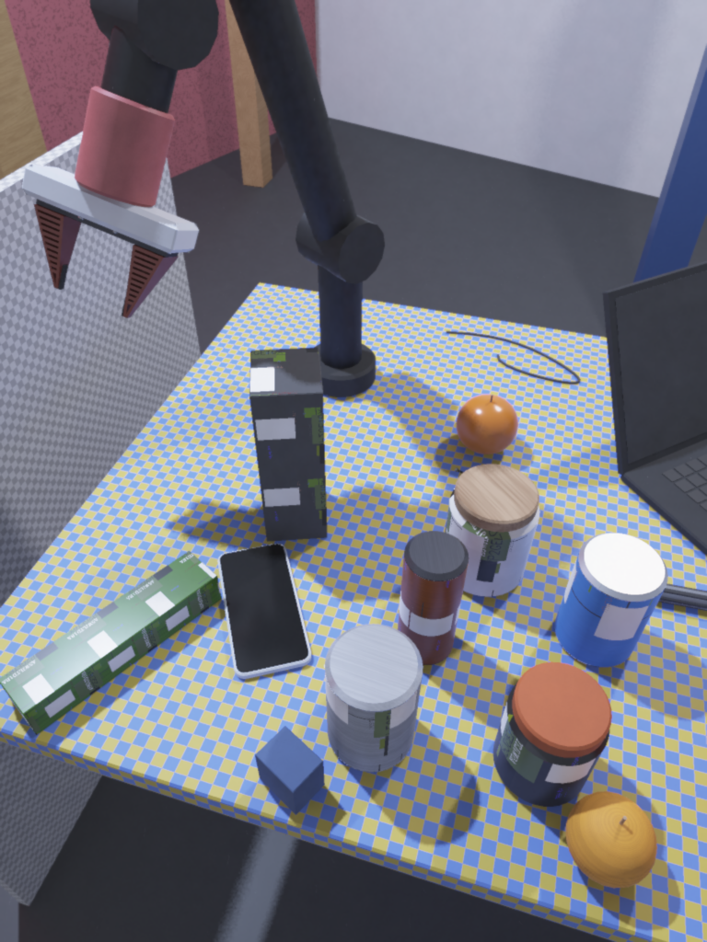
<question>Is the phone @ <262, 612> set back farther from the camera than the can @ <372, 696>?
1) No
2) Yes</question>
<answer>2) Yes</answer>
<question>How far away does the jar @ <493, 525> sit from the point where this was shot?
1) 63.6cm
2) 36.1cm
3) 111.8cm</question>
<answer>1) 63.6cm</answer>
<question>what depth is the box @ <290, 442> at
1) 66.4cm
2) 27.3cm
3) 42.6cm</question>
<answer>1) 66.4cm</answer>
<question>What's the depth to the spot at <296, 392>?
1) 134.9cm
2) 62.8cm</question>
<answer>2) 62.8cm</answer>
<question>How far off is the spot at <307, 654> from whoever took this picture?
1) 65.1cm
2) 478.6cm
3) 126.5cm
4) 246.1cm</question>
<answer>1) 65.1cm</answer>
<question>How much distance separates the camera from the spot at <664, 402>?
1) 40.3cm
2) 82.3cm
3) 168.1cm</question>
<answer>2) 82.3cm</answer>
<question>Could you estimate how far the spot at <662, 601> is from the camera?
1) 69.9cm
2) 32.2cm</question>
<answer>1) 69.9cm</answer>
